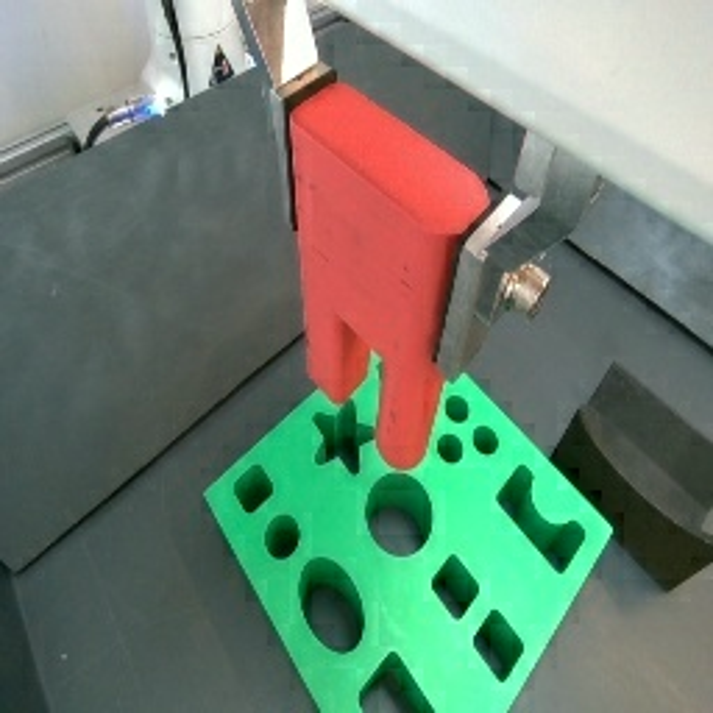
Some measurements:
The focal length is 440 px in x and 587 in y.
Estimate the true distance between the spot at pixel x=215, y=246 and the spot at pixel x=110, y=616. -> 10 inches.
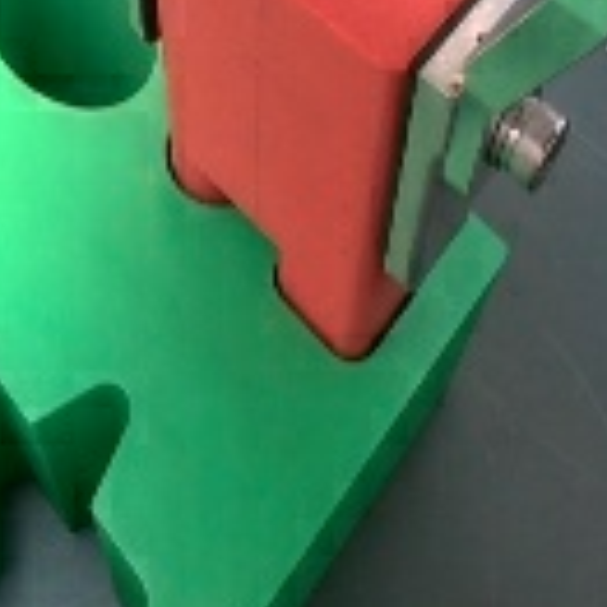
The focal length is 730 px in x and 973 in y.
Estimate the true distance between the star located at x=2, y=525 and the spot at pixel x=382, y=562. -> 4 inches.
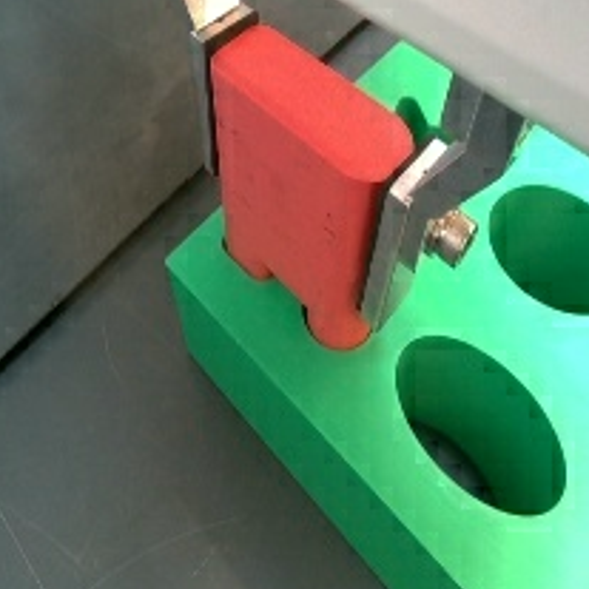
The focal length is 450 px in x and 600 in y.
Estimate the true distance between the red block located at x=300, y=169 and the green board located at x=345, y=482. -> 3 inches.
